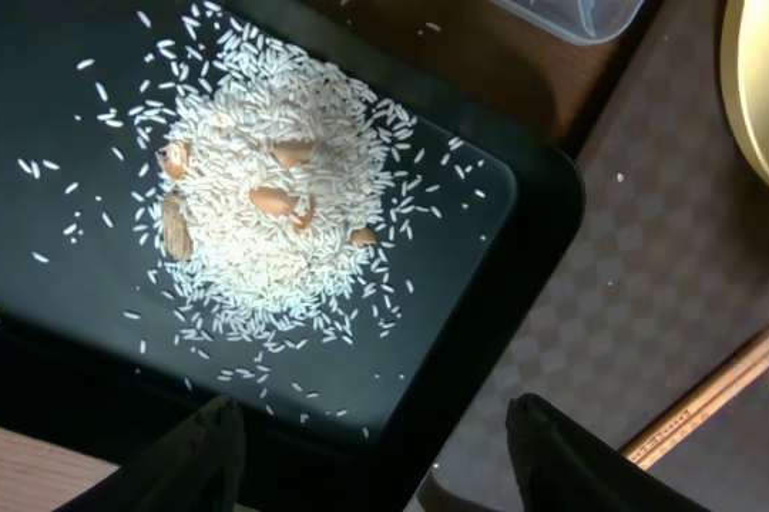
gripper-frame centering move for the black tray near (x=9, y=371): 151 mm left / 55 mm down
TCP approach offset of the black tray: 79 mm
